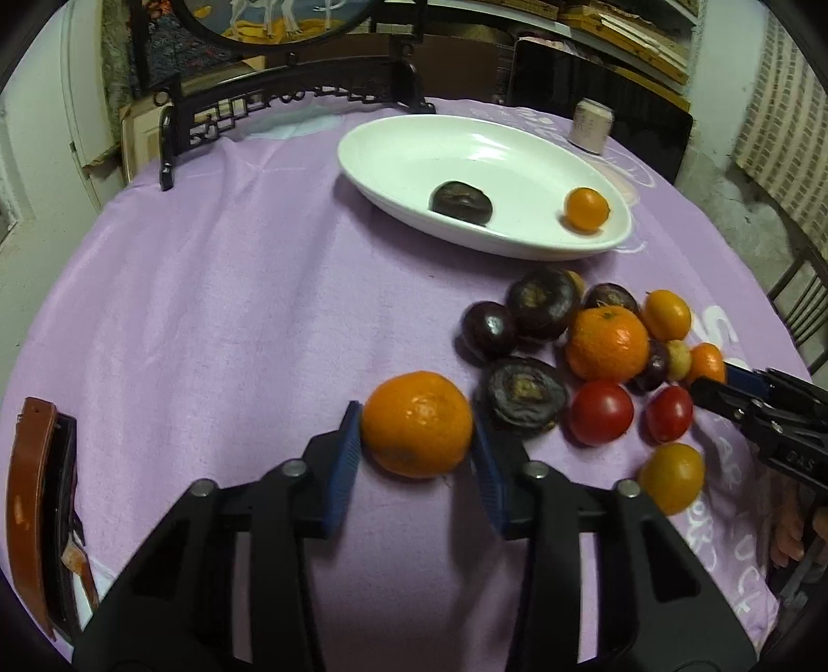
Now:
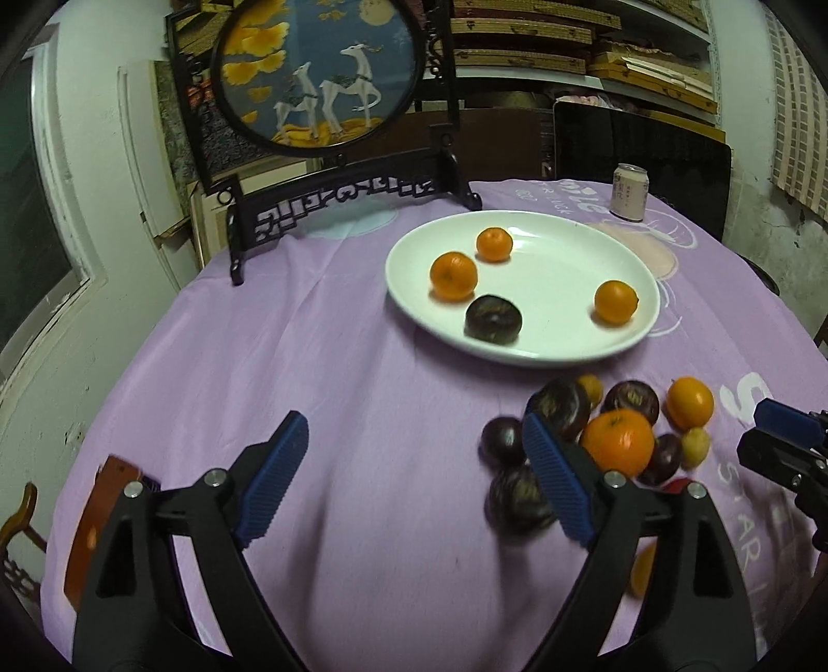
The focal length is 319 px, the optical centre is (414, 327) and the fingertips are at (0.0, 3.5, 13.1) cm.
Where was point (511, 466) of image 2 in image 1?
[500, 359]
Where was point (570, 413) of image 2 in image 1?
[562, 300]
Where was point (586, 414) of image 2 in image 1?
[576, 306]
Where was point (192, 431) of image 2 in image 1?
[111, 348]
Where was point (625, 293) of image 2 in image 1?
[597, 201]
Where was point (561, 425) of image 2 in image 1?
[554, 313]
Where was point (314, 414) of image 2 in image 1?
[254, 304]
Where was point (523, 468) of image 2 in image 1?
[516, 361]
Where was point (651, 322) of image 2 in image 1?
[625, 232]
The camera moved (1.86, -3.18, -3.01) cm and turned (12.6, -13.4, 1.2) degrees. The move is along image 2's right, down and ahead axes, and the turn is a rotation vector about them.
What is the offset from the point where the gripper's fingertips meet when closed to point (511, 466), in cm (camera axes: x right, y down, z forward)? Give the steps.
Match in image 1: (500, 359)
Lens distortion: too large to triangulate
Estimated depth ~ 15.1 cm
Right of the camera ~ 5.1 cm
Down from the camera ~ 7.3 cm
From the fingertips = (right, down, depth) - fingertips = (5.1, 7.3, 15.1) - (0.0, 3.5, 13.1) = (5.1, 3.8, 2.0) cm
Between the fingers? no
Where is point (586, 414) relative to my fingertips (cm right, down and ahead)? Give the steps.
Match in image 1: (576, 306)
Lens distortion: noticeable, but triangulation still works here
With the camera's turn undone = (576, 306) rotated by (-12.6, 13.4, -1.2) degrees = (687, 374)
Disparity in x = 687 - 586 = 101 px
Pixels from centre = 687 - 414 = 273 px
Depth = (focal length * move right - pixels from centre * move ahead) / disparity = (319 * 1.86 - 273 * (-3.01)) / 101 = (593.34 - (-821.73)) / 101 = 1415.07 / 101 = 14.0 cm
Right of the camera ~ 8.7 cm
Down from the camera ~ 4.4 cm
From the fingertips = (right, down, depth) - fingertips = (8.7, 4.4, 14.0) - (0.0, 3.5, 13.1) = (8.7, 0.9, 0.9) cm
Between the fingers? no
